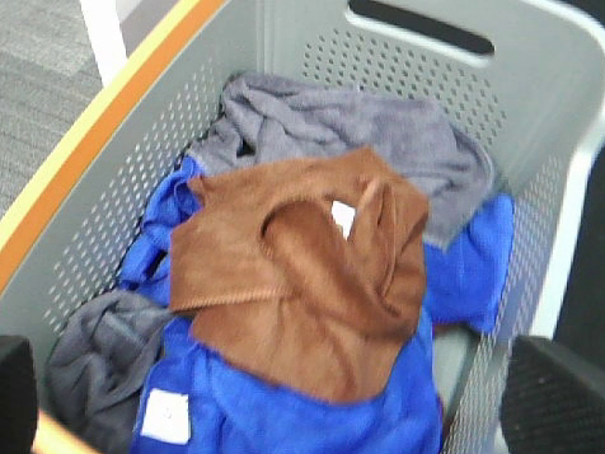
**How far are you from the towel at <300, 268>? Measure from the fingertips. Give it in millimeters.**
About 259 millimeters straight-line.

